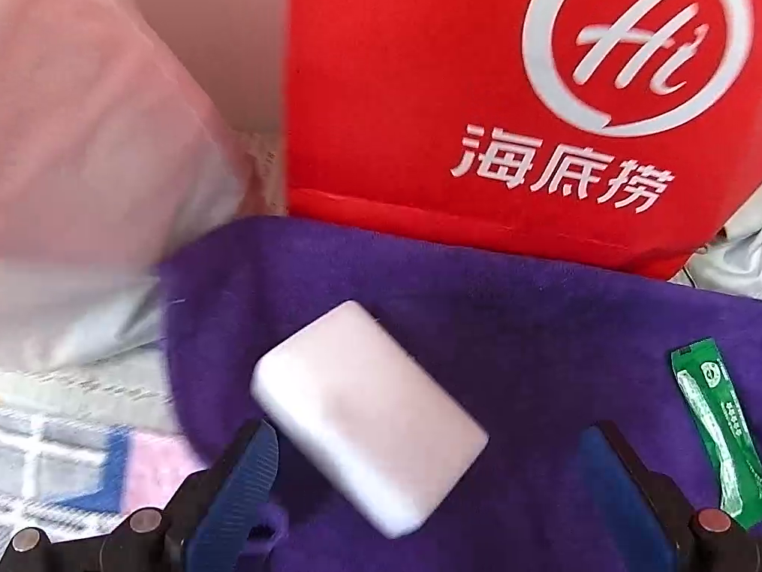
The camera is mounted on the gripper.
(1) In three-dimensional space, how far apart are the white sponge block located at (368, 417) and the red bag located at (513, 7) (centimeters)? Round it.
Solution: 14 cm
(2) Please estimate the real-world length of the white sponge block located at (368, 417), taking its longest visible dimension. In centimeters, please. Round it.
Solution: 8 cm
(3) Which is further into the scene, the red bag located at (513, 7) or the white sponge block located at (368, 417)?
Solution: The white sponge block
